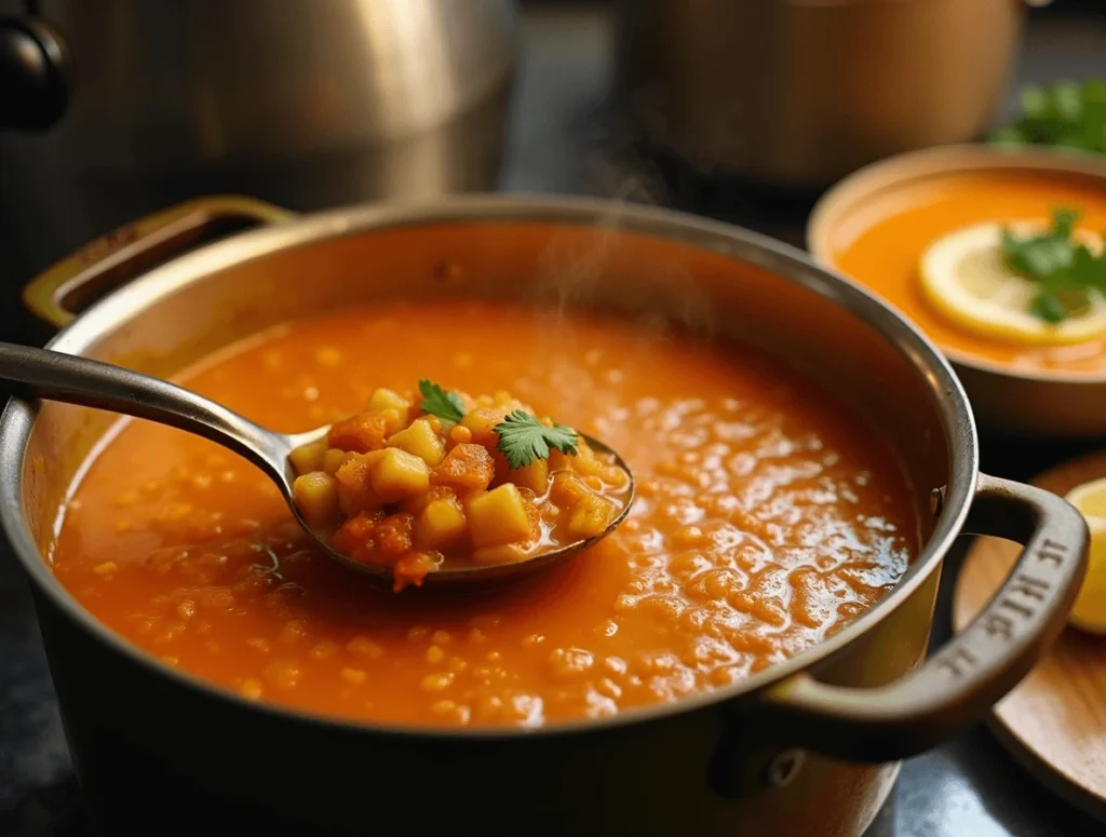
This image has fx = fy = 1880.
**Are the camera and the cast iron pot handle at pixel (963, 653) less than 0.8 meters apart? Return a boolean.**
True

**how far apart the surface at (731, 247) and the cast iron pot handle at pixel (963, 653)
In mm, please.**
My estimate is 218 millimeters.

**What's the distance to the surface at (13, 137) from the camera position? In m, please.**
Looks like 0.603 meters.

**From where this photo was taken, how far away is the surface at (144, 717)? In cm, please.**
Approximately 41.3 centimeters.

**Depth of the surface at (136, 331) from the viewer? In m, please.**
0.562 meters from the camera.

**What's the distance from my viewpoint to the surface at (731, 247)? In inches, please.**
I'd estimate 23.3 inches.

